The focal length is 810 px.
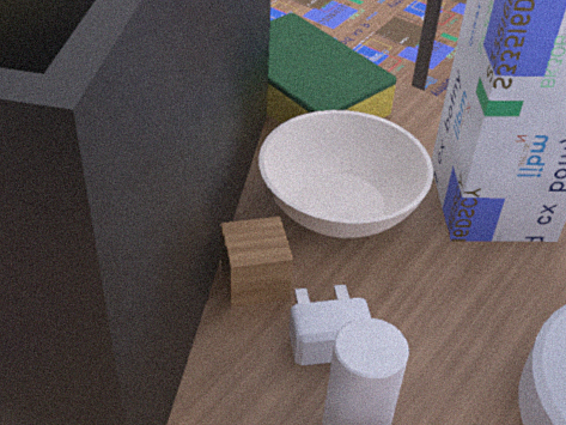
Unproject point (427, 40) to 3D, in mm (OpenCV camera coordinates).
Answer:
(270, -322, 1509)

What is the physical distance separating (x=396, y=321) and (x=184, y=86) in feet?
0.635

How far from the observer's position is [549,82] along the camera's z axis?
0.415 metres

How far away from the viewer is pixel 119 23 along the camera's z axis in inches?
9.57

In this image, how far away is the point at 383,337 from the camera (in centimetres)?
35.1

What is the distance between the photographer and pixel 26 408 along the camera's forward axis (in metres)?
0.320

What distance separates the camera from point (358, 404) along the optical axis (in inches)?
13.78

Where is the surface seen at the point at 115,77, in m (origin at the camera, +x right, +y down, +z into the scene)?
(-0.050, -0.040, 0.240)

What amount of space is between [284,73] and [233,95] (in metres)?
0.132

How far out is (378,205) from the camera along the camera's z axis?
20.07 inches

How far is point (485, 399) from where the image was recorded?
0.412m

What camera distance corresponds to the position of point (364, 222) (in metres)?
0.451

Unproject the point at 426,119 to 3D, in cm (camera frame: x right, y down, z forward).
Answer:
(10.4, -6.8, 58.5)

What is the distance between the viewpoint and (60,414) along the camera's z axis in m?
0.319
